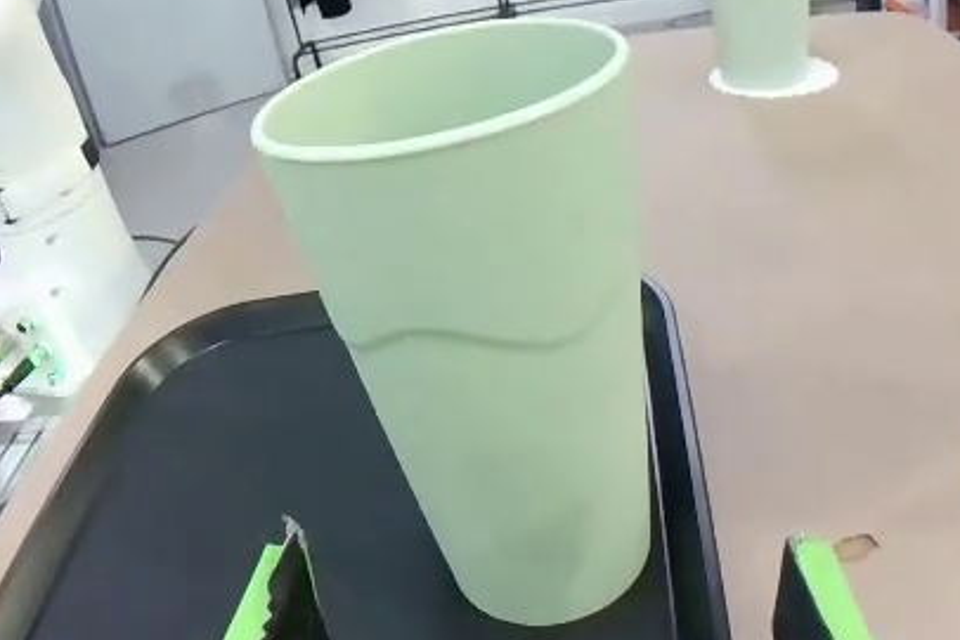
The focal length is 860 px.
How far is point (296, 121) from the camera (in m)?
0.199
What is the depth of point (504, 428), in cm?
19.6
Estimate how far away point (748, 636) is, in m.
0.234
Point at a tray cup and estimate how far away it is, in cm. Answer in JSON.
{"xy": [450, 171], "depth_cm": 15.4}
